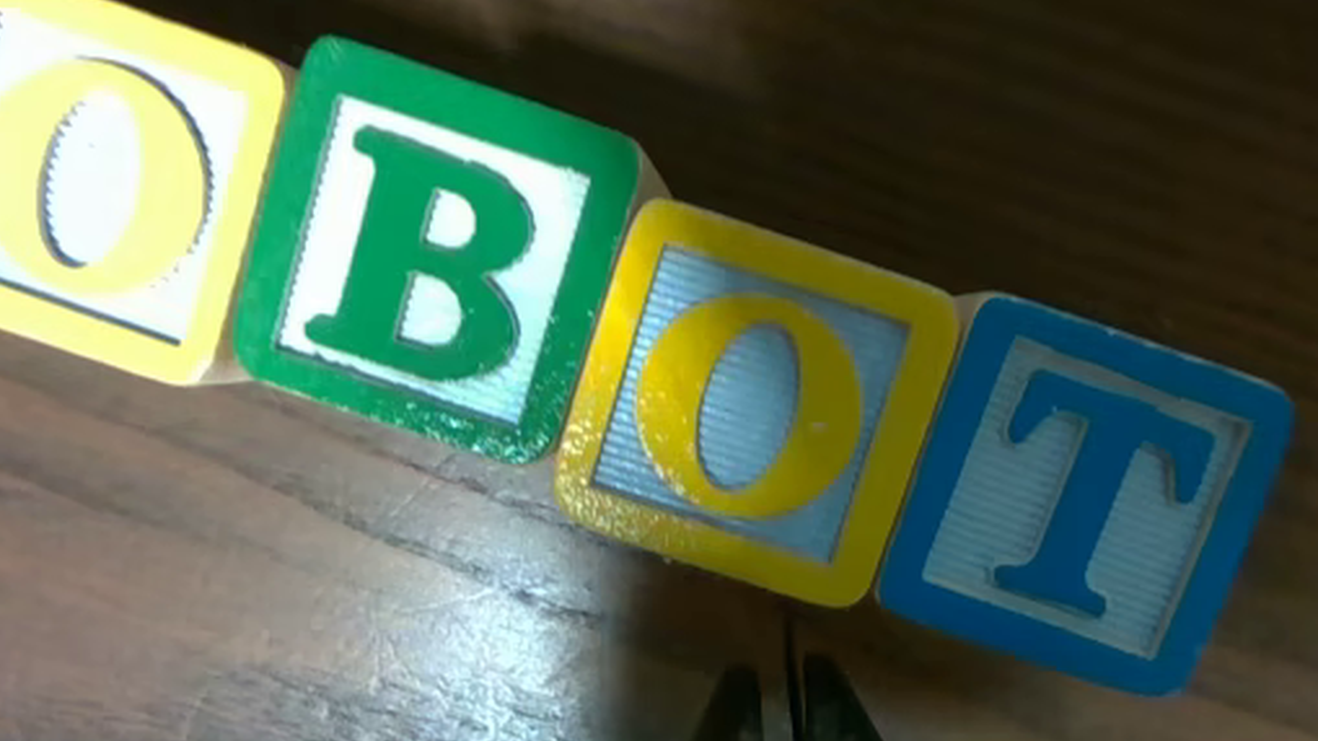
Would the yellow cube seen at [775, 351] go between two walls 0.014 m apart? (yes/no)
No.

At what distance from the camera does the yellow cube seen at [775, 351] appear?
72 mm.

